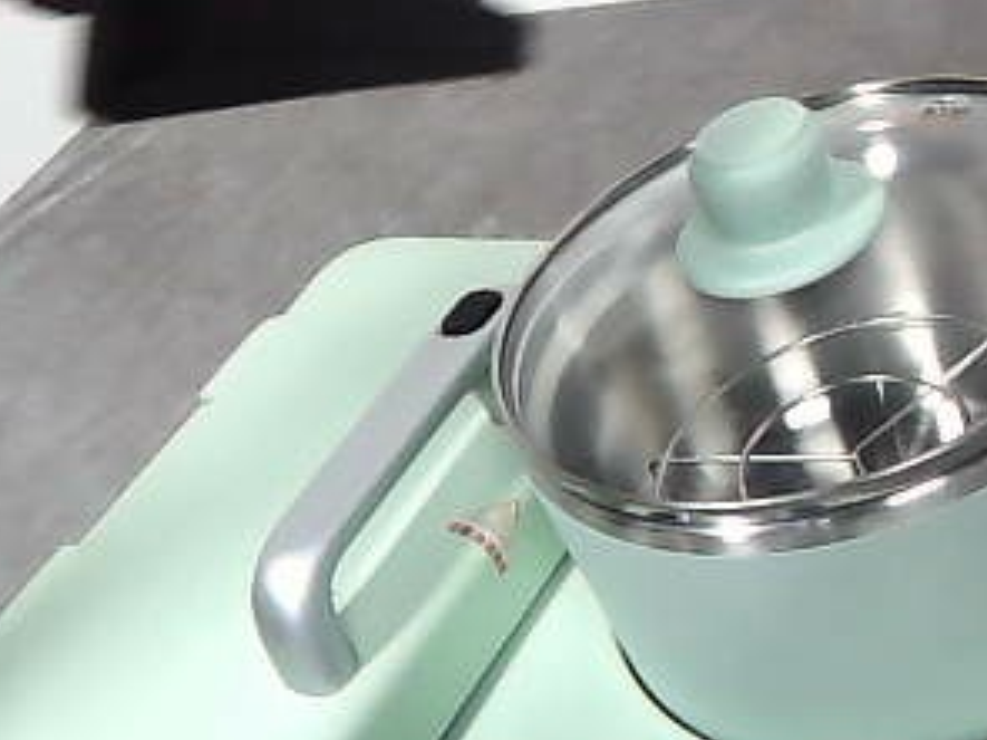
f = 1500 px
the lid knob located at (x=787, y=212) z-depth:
33 centimetres
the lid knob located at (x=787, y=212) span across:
4 centimetres
